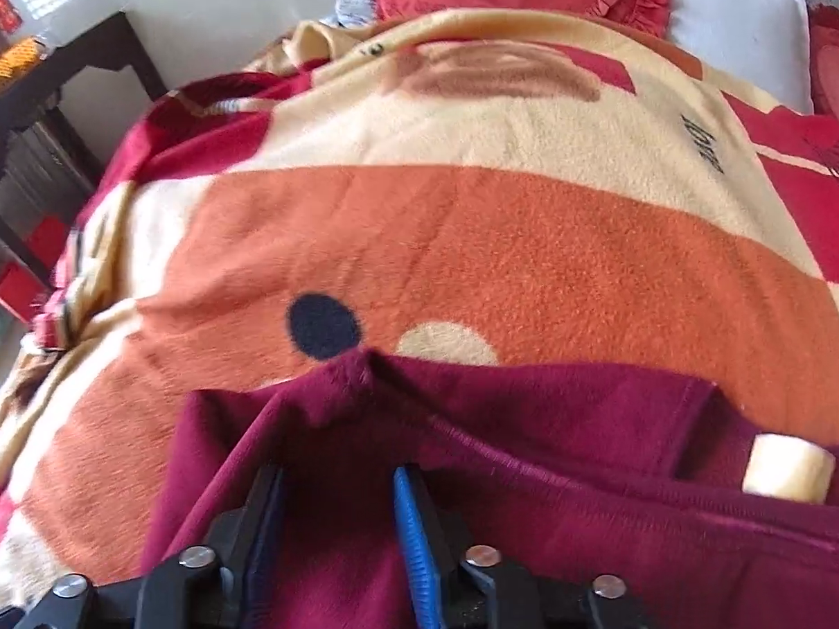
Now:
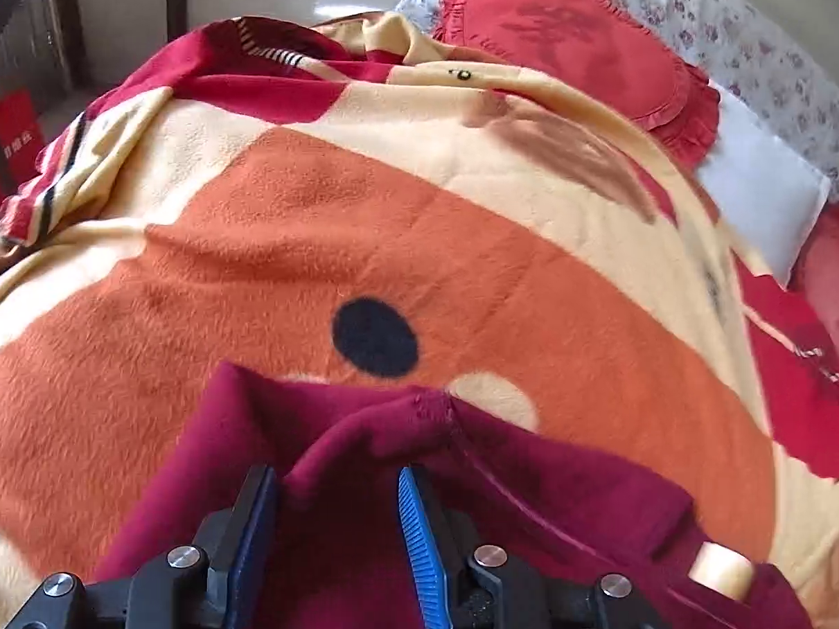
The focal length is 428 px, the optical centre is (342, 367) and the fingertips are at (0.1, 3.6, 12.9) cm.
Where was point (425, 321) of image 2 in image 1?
[356, 296]
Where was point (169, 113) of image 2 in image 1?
[136, 201]
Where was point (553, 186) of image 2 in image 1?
[471, 112]
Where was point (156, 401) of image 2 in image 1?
[167, 440]
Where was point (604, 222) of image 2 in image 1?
[535, 122]
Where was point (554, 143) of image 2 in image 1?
[469, 70]
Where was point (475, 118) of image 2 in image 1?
[391, 84]
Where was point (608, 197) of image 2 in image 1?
[536, 96]
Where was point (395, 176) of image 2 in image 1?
[317, 173]
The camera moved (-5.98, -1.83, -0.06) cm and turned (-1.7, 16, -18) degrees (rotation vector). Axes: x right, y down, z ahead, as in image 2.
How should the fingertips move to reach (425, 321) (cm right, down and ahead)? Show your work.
Same point in image 1: (356, 296)
Lens distortion: small
Corrected for the turn = (356, 296) rotated by (1.7, -16, 18) degrees = (260, 270)
Shift in x = 260 − 425 = -165 px
Pixels from centre = 260 − 342 = -82 px
Depth = (focal length × move right − pixels from centre × move ahead) / shift = (428 × (-5.98) − (-82) × (-0.06)) / (-165) = (-2559.44 − 4.92) / (-165) = -2564.36 / (-165) = 15.5 cm
Right of the camera = (x − centre x) × depth / focal length = (425 − 342) × 15.5 / 428 = 3.0 cm
Down from the camera = (y − centre y) × depth / focal length = (321 − 367) × 15.5 / 428 = -1.7 cm
Offset = (right, down, depth) − fingertips = (3.0, -1.7, 15.5) − (0.1, 3.6, 12.9) = (2.9, -5.3, 2.6) cm
Would closing now pinch that exact spot? no
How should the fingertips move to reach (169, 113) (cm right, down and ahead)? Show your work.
Same point in image 1: (136, 201)
Lens distortion: significant, but it mostly cancels in the depth
Corrected for the turn = (136, 201) rotated by (1.7, -16, 18) degrees = (41, 66)
Shift in x = 41 − 169 = -128 px
Pixels from centre = 41 − 342 = -301 px
Depth = (focal length × move right − pixels from centre × move ahead) / shift = (428 × (-5.98) − (-301) × (-0.06)) / (-128) = (-2559.44 − 18.06) / (-128) = -2577.5 / (-128) = 20.1 cm
Right of the camera ≈ -10.1 cm
Down from the camera ≈ -14.7 cm
Offset = (right, down, depth) − fingertips = (-10.1, -14.7, 20.1) − (0.1, 3.6, 12.9) = (-10.2, -18.3, 7.2) cm
Would closing now pinch that exact spot? no
